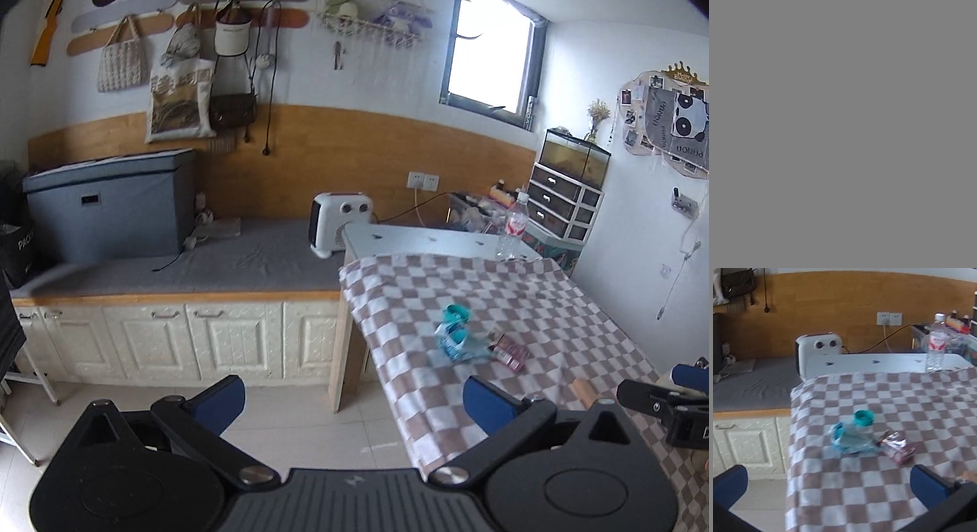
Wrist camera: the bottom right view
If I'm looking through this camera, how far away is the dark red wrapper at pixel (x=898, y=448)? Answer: 49.5 centimetres
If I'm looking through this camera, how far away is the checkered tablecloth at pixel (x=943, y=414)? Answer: 64.1 centimetres
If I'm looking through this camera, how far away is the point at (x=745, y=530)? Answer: 5.8 centimetres
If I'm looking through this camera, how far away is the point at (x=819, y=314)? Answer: 148.6 centimetres
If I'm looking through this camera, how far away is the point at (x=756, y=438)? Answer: 119.2 centimetres
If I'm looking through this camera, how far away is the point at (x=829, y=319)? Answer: 150.8 centimetres
